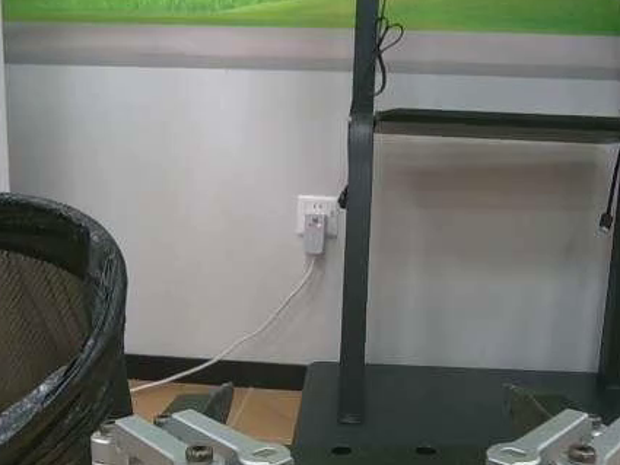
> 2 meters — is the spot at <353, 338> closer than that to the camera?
Yes.
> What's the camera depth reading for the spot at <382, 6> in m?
Roughly 1.167 meters.
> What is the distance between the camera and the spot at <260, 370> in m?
Roughly 1.269 meters.
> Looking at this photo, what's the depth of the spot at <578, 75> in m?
Roughly 1.139 meters.
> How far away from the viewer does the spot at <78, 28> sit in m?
Roughly 1.238 meters.
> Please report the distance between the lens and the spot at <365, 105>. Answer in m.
Roughly 1.045 meters.
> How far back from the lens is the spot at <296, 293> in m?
Roughly 1.244 meters.
